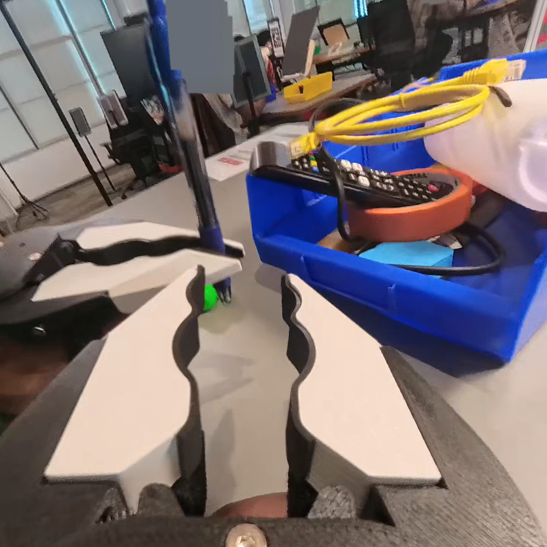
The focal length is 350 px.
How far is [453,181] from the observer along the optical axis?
31.4 cm

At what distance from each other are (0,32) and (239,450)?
6943mm

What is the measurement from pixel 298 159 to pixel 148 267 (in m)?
0.16

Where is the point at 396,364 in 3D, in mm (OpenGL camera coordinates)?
(31, -24, -90)

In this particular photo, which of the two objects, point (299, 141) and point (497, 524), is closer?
point (497, 524)

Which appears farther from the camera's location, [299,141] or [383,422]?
[299,141]

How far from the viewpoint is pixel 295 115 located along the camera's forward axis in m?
2.42

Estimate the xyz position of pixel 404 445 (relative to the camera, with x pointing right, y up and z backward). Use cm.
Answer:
(2.6, -3.5, -6.9)

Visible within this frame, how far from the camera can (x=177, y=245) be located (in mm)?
191

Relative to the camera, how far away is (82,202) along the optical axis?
455.5cm

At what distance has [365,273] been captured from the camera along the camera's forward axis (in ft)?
0.73

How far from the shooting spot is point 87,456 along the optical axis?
60 mm

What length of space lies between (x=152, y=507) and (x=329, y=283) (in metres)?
0.22

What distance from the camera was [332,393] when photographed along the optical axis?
0.259ft

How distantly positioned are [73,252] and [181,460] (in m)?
0.18

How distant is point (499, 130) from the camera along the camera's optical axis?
0.24 metres
